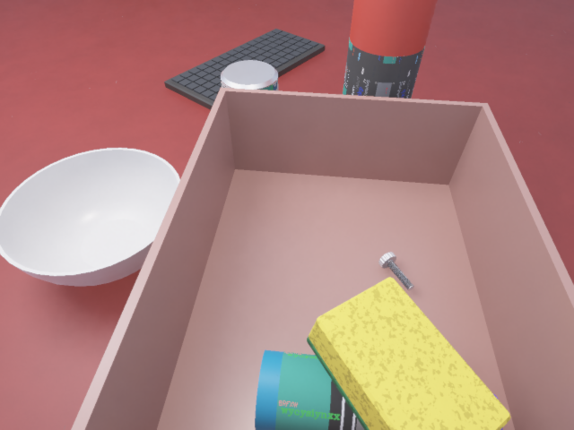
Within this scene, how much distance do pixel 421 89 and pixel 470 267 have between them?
0.387 meters

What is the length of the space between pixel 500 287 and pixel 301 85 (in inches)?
18.87

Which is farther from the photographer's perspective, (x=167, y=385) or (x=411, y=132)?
(x=411, y=132)

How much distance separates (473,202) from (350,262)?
15.2 cm

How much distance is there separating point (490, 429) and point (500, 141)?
0.263 metres

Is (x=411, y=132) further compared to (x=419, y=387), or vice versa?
(x=411, y=132)

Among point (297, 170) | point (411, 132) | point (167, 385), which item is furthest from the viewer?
point (297, 170)

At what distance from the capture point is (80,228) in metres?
0.443

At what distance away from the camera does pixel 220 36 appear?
2.710 ft

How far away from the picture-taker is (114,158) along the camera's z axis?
45.0cm

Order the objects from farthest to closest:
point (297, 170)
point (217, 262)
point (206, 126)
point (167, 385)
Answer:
point (297, 170) > point (217, 262) > point (206, 126) > point (167, 385)

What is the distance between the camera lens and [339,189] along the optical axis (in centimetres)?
49.7

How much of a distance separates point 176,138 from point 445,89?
0.473 meters

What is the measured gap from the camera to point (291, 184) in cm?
50.2

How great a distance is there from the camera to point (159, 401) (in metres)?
0.306

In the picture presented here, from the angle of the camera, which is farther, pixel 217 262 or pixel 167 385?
pixel 217 262

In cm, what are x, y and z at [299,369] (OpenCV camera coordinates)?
(0.9, 11.4, 28.2)

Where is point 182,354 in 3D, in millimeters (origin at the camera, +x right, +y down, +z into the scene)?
(-95, 127, 347)

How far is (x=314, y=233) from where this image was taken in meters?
0.446

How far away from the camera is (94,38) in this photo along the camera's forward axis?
2.676 ft

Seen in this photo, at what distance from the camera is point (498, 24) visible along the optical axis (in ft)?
2.885

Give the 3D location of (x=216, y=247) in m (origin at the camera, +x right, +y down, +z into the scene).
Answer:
(-0.079, 0.037, 0.431)

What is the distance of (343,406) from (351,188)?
28.9 centimetres
